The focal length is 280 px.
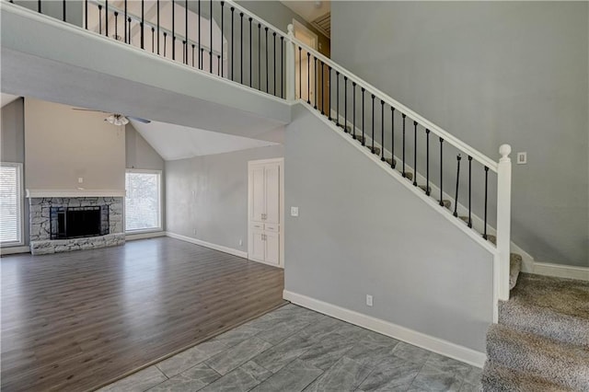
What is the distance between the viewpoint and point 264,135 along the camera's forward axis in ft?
14.4

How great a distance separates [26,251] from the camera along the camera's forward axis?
7133 mm

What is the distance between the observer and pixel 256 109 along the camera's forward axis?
3297mm

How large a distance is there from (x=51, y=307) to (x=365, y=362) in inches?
163

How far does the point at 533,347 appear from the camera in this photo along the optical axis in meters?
2.08

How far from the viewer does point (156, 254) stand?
702cm

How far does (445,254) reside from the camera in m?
2.64

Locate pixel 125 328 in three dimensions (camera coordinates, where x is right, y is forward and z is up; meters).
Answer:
(-1.96, 3.26, -1.53)

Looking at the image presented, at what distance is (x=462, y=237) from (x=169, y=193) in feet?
30.2

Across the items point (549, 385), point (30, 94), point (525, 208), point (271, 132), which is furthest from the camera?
point (271, 132)

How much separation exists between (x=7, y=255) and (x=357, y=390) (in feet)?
28.7

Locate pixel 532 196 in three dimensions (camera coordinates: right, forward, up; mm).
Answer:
(2643, 3123, -5)

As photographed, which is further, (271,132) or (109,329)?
(271,132)

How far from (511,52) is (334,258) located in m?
3.13

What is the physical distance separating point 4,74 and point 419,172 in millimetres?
4328

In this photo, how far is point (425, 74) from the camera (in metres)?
3.85

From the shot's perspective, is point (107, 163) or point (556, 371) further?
point (107, 163)

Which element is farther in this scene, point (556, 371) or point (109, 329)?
point (109, 329)

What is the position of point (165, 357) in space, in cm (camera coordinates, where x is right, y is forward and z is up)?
(-122, 264, -152)

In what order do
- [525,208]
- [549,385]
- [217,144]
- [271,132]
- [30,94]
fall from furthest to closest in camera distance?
[217,144], [271,132], [525,208], [30,94], [549,385]

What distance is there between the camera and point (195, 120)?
136 inches

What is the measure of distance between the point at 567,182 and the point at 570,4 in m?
1.85

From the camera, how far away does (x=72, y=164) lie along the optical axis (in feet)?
24.9
